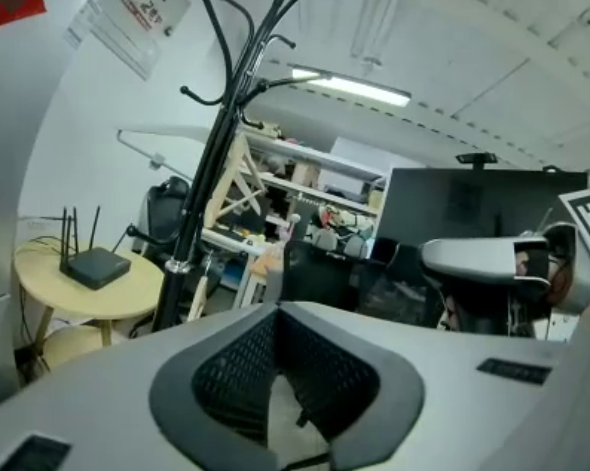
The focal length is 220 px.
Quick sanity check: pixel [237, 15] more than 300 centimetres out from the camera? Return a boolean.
false
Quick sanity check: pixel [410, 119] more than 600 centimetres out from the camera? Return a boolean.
false
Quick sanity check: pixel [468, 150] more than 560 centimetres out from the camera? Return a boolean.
false
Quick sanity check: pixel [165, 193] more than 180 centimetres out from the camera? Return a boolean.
false
